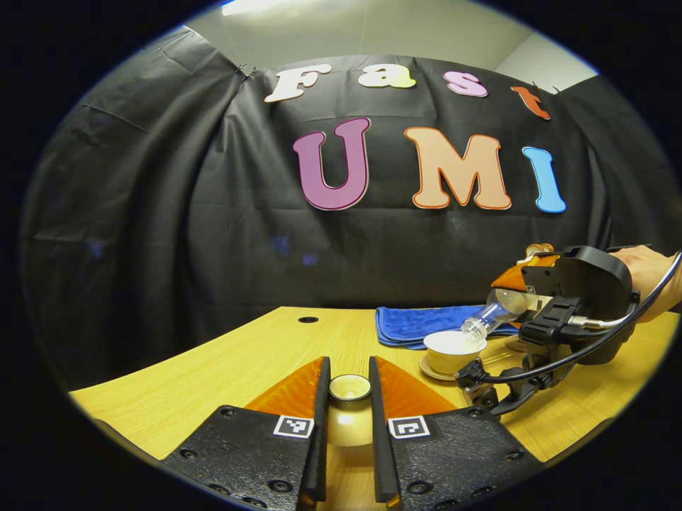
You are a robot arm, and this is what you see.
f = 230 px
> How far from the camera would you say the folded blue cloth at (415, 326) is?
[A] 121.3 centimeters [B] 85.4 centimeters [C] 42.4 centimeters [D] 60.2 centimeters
C
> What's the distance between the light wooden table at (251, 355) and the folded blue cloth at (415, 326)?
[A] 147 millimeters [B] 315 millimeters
B
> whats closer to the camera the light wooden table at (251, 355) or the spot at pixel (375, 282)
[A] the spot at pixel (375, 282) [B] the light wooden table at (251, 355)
B
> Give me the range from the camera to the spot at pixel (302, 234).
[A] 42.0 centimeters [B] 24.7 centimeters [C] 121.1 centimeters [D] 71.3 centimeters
D
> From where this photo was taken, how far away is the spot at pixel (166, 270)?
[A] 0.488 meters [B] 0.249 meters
A
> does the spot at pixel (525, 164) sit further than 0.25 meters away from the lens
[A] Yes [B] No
A
